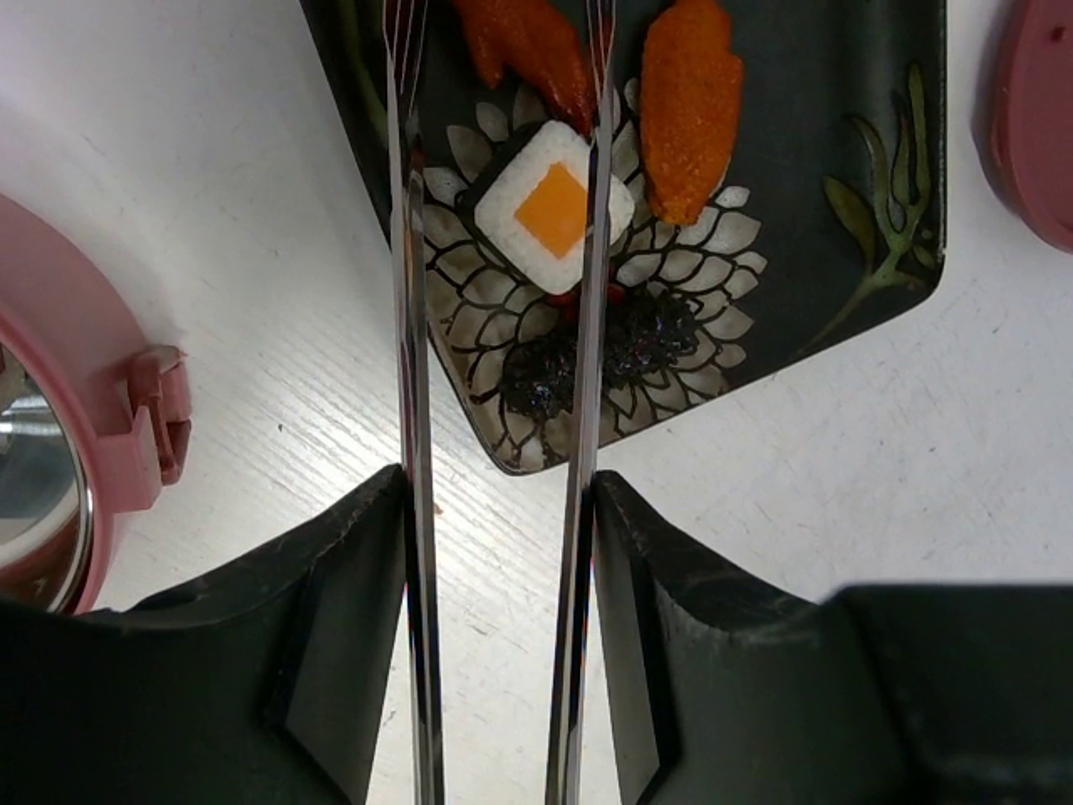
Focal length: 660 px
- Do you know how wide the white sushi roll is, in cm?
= 3.4
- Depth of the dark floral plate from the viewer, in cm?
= 24.6
